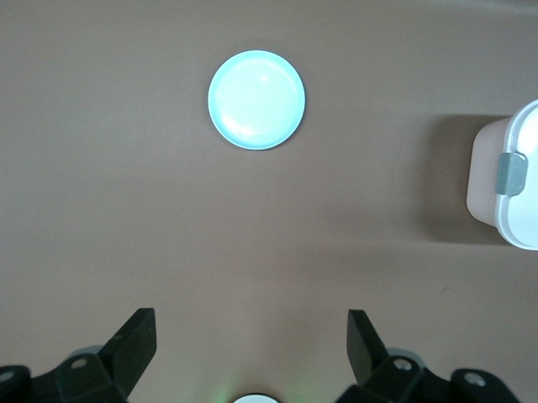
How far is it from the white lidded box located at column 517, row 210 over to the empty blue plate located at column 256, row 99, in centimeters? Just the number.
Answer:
48.1
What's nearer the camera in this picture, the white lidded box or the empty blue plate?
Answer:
white lidded box
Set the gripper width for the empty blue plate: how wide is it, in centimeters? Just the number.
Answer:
18.7
